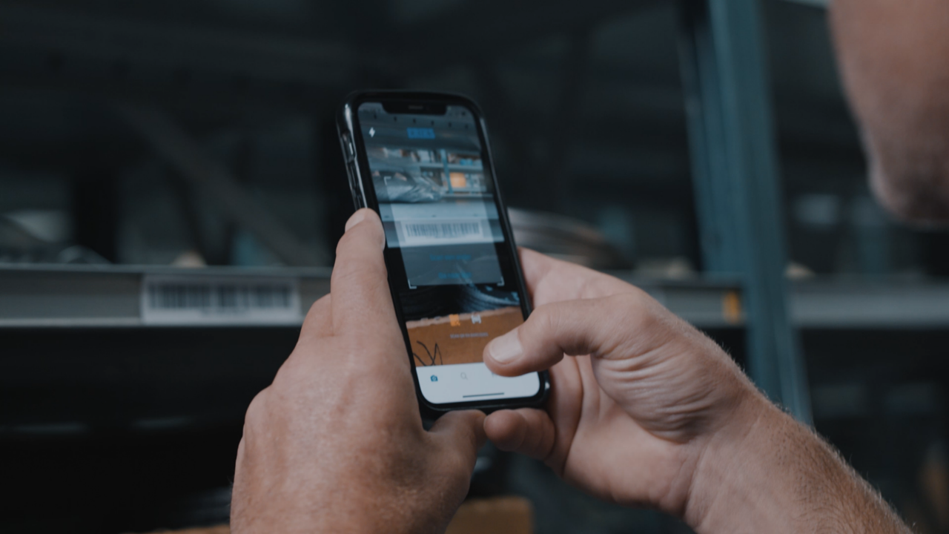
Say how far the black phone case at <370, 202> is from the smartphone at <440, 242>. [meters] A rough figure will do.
approximately 0.04 m
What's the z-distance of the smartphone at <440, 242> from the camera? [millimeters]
approximately 443 mm
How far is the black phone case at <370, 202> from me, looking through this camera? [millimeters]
approximately 430 mm
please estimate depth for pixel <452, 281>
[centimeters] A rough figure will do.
approximately 44 cm
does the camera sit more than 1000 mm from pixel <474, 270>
no
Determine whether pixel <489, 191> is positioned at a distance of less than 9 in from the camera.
no
